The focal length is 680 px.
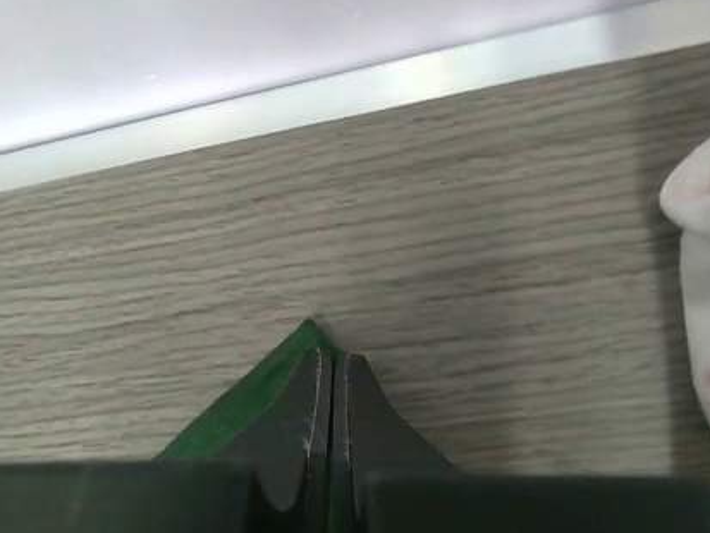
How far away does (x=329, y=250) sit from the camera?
160 millimetres

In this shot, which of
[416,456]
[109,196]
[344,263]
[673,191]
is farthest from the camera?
[109,196]

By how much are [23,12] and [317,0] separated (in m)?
0.078

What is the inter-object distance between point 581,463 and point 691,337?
0.033 meters

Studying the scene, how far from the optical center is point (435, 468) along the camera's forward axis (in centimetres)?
8.3

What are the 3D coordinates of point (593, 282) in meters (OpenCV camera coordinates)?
(0.050, 0.004, 0.143)

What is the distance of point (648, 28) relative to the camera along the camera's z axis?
15.0cm

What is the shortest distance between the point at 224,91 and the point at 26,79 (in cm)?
5.9

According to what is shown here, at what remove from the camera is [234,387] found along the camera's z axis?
0.158 m

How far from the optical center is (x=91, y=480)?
1.33 inches

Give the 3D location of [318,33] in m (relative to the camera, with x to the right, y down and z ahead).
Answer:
(-0.009, -0.057, 0.167)

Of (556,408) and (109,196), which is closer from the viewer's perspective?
(556,408)

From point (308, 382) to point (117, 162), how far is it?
3.82 inches

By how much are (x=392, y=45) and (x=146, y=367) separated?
0.101 meters

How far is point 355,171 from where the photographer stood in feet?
0.530

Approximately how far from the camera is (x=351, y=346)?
15.5 centimetres

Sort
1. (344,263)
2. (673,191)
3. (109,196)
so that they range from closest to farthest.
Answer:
(673,191) → (344,263) → (109,196)

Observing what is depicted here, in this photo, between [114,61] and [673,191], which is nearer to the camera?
[673,191]

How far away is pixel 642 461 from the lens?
0.135 metres

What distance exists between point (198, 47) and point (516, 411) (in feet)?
0.392

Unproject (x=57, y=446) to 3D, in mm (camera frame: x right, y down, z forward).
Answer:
(-78, 47, 173)

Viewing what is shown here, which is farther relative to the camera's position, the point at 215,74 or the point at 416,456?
the point at 215,74

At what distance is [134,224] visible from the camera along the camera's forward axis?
0.580 ft
